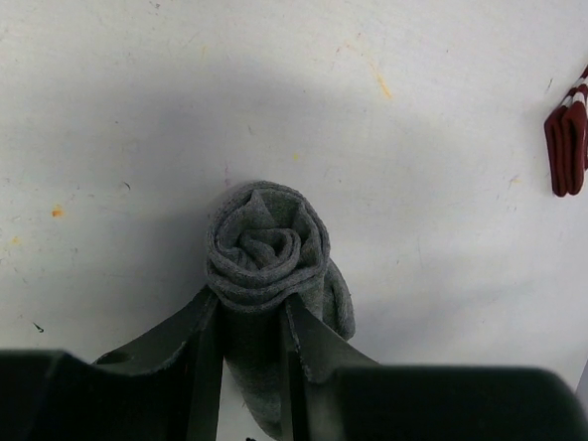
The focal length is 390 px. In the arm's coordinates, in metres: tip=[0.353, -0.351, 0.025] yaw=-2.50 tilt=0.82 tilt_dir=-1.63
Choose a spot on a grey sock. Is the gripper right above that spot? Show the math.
Grey sock: pixel (266, 238)
Spot straight below the gripper: (235, 275)
Error right in the picture ~ 0.000 m
Error up in the picture ~ 0.022 m
Picture right, in the arm's axes = (cos(yaw), sin(yaw)) = (cos(-2.50), sin(-2.50)) = (-0.801, -0.598)
Picture up, in the arm's axes = (-sin(yaw), cos(yaw)) = (0.598, -0.801)
Move = error right * picture right + error up * picture up = 0.000 * (-0.801, -0.598) + 0.022 * (0.598, -0.801) = (0.013, -0.018) m
New position = tip + move = (0.353, -0.351) + (0.013, -0.018) = (0.366, -0.369) m
Distance to move = sqrt(0.013**2 + (-0.018)**2) = 0.022 m
Lined up (within 0.02 m)? 0.022 >= 0.02, so no
